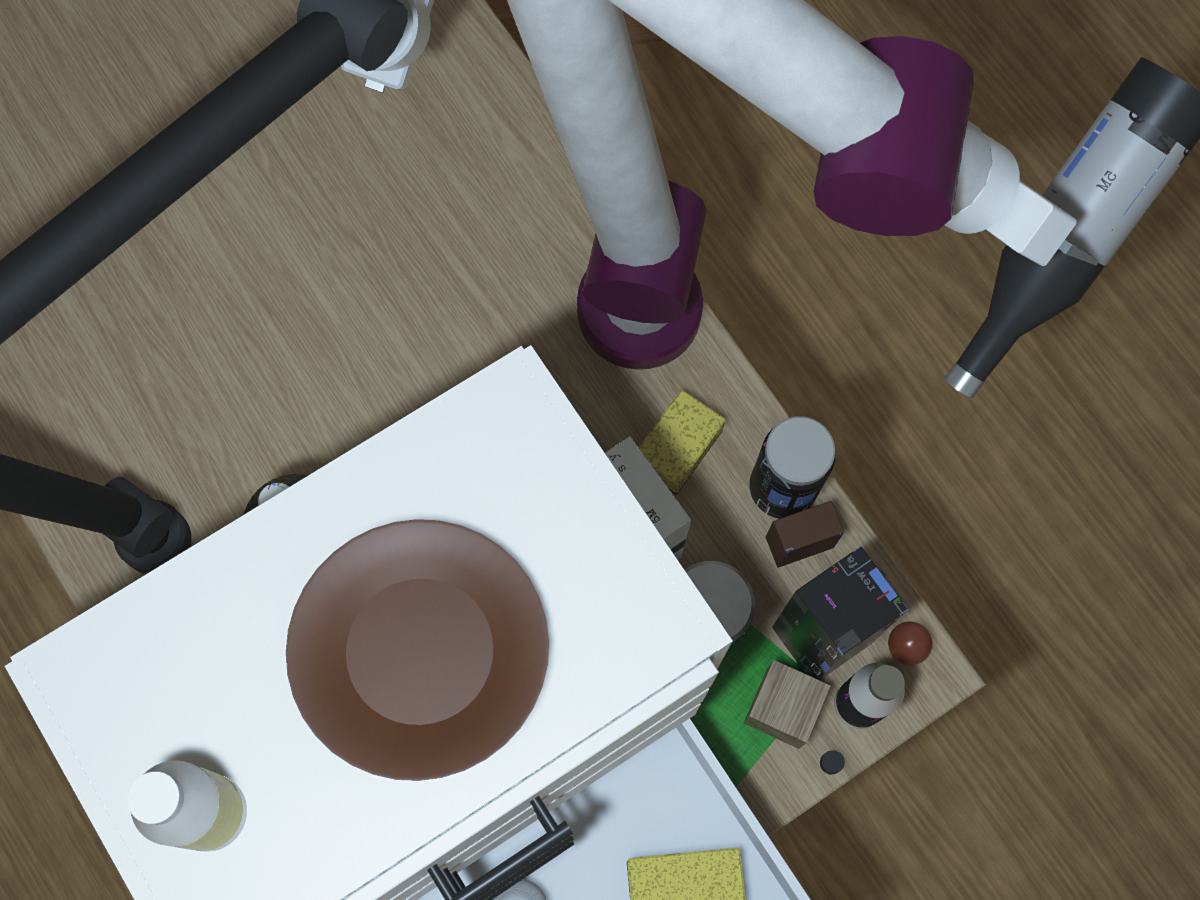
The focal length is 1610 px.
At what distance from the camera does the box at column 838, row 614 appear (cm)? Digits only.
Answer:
141
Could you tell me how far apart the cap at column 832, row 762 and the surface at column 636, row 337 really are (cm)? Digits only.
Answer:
47
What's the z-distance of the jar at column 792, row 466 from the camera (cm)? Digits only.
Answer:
150
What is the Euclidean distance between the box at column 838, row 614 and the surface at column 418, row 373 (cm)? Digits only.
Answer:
52
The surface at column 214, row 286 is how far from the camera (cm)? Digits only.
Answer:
169
